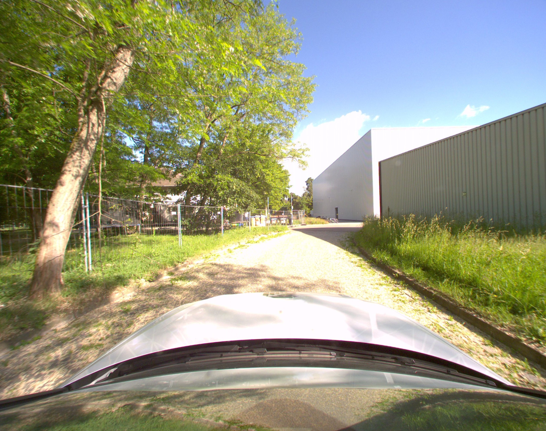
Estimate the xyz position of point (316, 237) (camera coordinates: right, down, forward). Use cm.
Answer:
(251, 145, 1281)

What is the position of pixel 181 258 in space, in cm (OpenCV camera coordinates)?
(-309, 141, 662)

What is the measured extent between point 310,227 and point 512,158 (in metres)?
15.8

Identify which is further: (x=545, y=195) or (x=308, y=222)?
(x=308, y=222)

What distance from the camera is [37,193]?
8737 mm

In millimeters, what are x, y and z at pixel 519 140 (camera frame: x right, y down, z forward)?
(8806, -2634, 7426)

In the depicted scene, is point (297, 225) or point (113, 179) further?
point (297, 225)

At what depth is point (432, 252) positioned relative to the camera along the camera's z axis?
4.95m

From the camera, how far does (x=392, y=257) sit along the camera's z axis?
595 cm

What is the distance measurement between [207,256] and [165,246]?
6.33ft

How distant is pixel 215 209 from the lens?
40.1 feet

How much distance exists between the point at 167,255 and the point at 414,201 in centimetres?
1401

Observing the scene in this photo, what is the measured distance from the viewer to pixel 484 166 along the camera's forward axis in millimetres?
8657

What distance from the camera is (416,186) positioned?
12778mm

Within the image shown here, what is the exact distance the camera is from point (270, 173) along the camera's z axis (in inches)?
945

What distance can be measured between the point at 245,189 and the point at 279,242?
3775 millimetres

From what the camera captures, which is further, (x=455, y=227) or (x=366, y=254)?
(x=366, y=254)

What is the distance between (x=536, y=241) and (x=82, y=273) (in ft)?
31.3

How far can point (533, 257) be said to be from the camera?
3521 mm

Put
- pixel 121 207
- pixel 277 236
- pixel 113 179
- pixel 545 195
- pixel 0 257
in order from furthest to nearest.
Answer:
pixel 113 179, pixel 277 236, pixel 0 257, pixel 545 195, pixel 121 207

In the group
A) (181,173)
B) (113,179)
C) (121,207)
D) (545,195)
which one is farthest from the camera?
(113,179)

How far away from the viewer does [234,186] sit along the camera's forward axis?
1220 centimetres

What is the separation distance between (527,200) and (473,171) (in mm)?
2410
